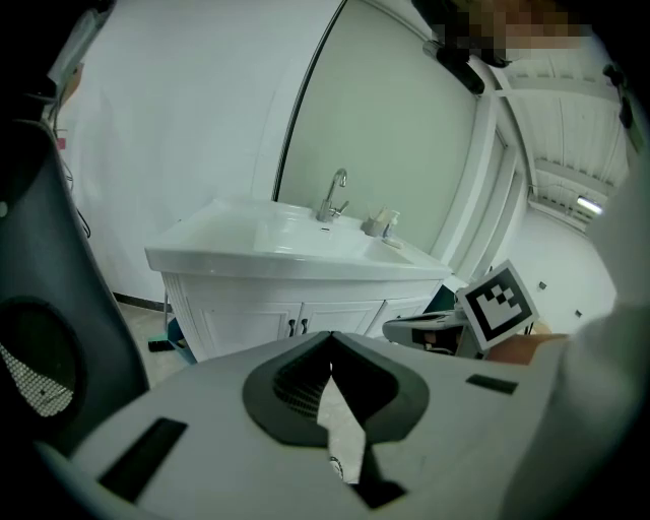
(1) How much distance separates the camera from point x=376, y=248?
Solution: Relative to the camera, point x=376, y=248 sits at a depth of 780mm.
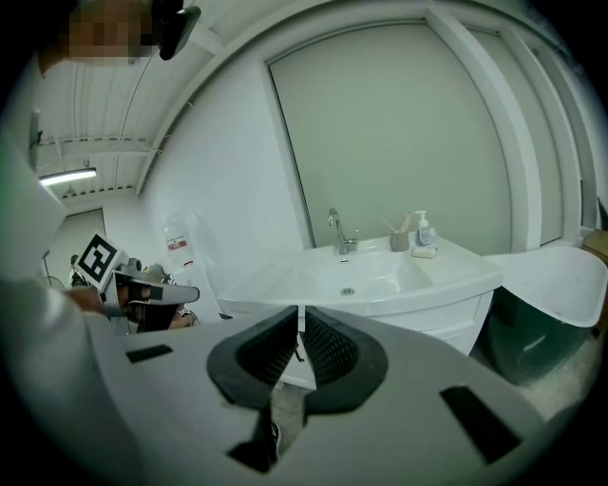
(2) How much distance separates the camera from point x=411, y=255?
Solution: Relative to the camera, point x=411, y=255 sits at a depth of 545mm.
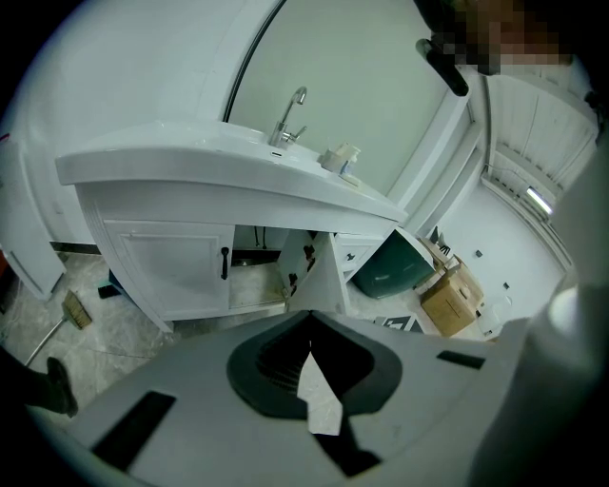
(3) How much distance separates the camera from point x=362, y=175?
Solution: Relative to the camera, point x=362, y=175 sits at a depth of 1088mm.
